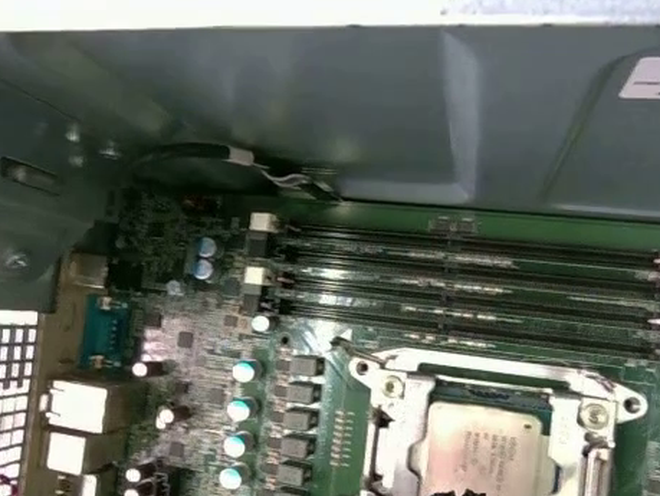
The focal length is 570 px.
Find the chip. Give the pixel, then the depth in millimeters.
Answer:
[488, 447], 188 millimeters

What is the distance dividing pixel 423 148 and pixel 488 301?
0.071m

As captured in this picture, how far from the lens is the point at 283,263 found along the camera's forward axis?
21.7 centimetres

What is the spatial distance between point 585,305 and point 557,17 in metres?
0.150

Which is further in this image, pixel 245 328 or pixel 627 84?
pixel 245 328

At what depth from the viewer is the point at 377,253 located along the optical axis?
21.5 centimetres

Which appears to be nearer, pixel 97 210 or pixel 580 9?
pixel 580 9

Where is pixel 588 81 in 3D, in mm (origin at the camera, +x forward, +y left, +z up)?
(102, -45, 29)

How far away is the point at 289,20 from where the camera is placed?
2.87 inches

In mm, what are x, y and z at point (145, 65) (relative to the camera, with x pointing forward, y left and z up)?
(128, 40, 40)

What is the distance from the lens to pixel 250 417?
0.217m

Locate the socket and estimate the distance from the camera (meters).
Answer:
(411, 444), 0.194 meters

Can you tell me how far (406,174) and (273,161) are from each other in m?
0.045

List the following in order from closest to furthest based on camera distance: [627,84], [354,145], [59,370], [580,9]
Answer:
[580,9] < [627,84] < [354,145] < [59,370]

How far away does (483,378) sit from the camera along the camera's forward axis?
198 mm

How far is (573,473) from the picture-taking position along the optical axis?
0.596ft

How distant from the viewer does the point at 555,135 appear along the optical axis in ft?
0.429

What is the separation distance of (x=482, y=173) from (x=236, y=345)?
116 millimetres

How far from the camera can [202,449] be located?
0.222 m
